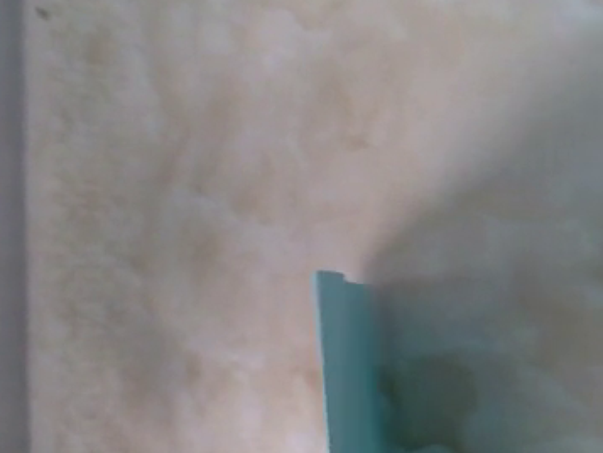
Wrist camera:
> Taking 15 cm as the threshold, is the point at (162, 333) beyond it from the camera?
Yes.
> Compute the depth of the point at (578, 156) in camera coordinates. No need to be exact. Tell me briefly.
It's 14 cm away.
> depth of the point at (203, 100)
No need to be exact. Tell me briefly.
29 cm, roughly.
> Of the point at (590, 237) and the point at (262, 365), which has the smaller depth? Tell me briefly.
Going with the point at (590, 237).
> Can you tell how far the point at (162, 386) is from the camera? No need to be exact. Tell me briefly.
It's 32 cm away.
> Guess how far the point at (208, 403) is from the lens. No need to be exact. Tell me briefly.
The point at (208, 403) sits about 28 cm away.
